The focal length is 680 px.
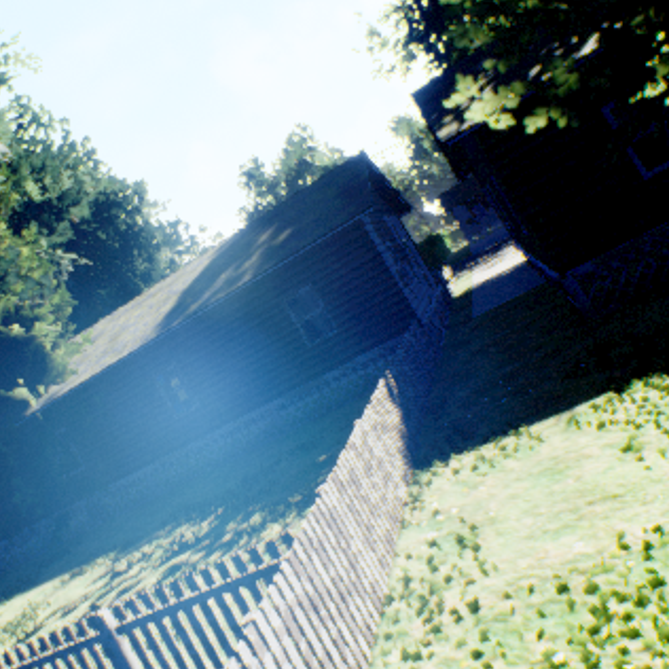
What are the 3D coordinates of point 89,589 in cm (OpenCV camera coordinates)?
(-540, 563, 1426)

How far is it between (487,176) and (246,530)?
11.5 metres

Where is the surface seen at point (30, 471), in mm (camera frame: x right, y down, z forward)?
(-10823, 4906, 22600)

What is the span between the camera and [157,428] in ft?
70.2

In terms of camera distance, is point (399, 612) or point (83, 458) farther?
point (83, 458)

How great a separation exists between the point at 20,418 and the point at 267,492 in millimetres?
11011

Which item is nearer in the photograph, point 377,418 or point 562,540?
point 562,540

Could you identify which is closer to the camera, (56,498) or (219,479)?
(219,479)

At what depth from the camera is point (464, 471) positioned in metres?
9.99

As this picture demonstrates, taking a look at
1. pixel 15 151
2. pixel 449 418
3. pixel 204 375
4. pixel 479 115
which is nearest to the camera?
pixel 479 115

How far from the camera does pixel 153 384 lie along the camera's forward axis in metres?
21.2

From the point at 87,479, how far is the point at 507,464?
16.7 m

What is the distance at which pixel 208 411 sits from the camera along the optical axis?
20973 mm

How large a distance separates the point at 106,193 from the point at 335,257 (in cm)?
2126

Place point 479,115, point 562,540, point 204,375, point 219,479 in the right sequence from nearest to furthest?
1. point 479,115
2. point 562,540
3. point 219,479
4. point 204,375

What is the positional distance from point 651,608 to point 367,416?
5104 mm

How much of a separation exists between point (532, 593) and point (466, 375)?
9719 millimetres

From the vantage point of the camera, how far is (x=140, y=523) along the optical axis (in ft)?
61.3

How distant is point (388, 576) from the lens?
7.87 meters

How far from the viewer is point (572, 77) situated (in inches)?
125

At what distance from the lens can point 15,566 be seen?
2343 cm

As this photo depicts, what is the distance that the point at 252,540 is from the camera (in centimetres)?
1175

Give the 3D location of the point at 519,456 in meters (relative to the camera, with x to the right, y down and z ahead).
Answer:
(2.28, 1.57, 9.53)
